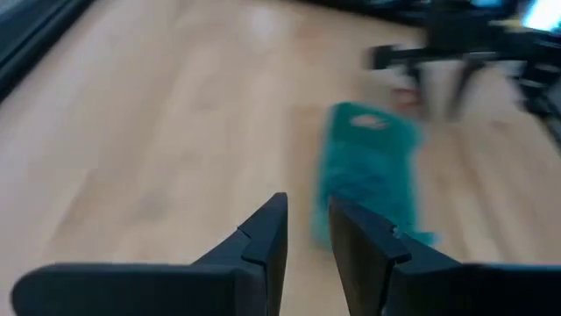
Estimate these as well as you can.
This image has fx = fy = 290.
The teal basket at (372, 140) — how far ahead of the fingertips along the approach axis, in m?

0.238

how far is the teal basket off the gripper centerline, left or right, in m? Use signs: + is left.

-0.099

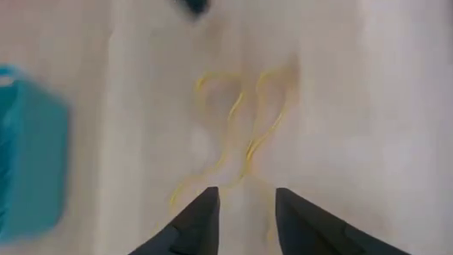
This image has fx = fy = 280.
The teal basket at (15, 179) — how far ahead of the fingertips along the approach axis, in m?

0.104

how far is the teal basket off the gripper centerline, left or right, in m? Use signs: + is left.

0.174

